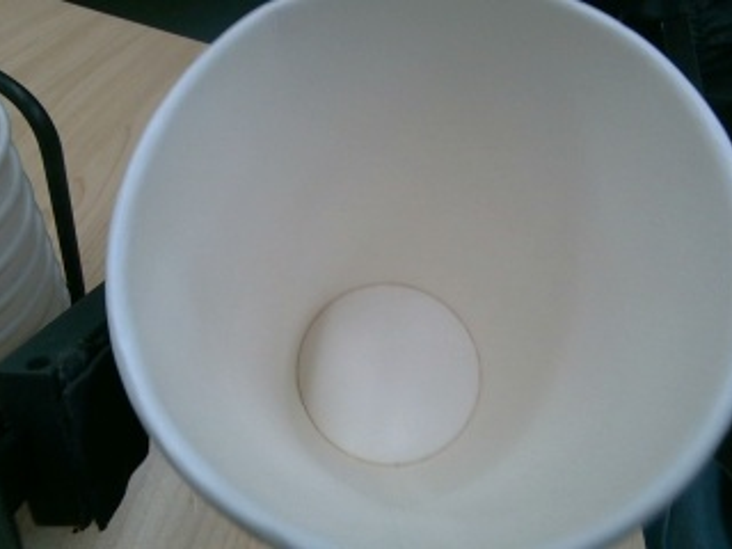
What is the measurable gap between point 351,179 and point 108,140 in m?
0.306

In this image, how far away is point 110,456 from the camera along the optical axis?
70 millimetres

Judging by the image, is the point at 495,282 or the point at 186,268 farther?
the point at 495,282

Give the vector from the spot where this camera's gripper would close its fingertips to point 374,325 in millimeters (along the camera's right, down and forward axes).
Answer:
(-6, 8, 27)

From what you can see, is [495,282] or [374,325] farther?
[374,325]

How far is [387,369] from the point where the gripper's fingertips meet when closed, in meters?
0.029

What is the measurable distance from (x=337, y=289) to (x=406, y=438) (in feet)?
0.142

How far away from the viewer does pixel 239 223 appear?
0.087 meters

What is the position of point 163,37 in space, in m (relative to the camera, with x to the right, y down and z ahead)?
(-0.188, -0.220, 0.451)

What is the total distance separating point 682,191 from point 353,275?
0.083 m

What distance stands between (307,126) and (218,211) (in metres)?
0.022

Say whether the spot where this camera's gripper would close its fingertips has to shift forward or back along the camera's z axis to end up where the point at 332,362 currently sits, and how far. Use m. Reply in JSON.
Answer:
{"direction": "forward", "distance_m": 0.025}

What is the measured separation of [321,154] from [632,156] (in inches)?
2.02

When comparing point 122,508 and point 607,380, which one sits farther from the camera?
point 122,508

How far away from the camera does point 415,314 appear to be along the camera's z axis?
138 millimetres

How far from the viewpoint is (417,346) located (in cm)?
13.6

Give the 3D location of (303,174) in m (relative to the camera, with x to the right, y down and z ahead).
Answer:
(-0.012, -0.019, 0.094)

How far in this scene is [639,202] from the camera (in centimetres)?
7.1

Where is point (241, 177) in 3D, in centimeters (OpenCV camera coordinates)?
(-2.1, -1.6, 8.2)

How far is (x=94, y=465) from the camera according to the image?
6.7 cm

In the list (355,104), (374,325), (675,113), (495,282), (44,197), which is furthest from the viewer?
(44,197)

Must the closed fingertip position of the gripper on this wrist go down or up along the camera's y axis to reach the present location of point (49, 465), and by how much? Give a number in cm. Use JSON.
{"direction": "down", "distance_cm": 1.8}

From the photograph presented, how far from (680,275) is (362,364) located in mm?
86

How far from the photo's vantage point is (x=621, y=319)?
76mm

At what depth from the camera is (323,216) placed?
106 mm

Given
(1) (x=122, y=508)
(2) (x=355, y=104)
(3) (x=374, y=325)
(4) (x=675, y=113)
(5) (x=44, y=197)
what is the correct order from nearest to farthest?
(4) (x=675, y=113) < (2) (x=355, y=104) < (3) (x=374, y=325) < (1) (x=122, y=508) < (5) (x=44, y=197)

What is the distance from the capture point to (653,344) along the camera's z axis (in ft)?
0.226
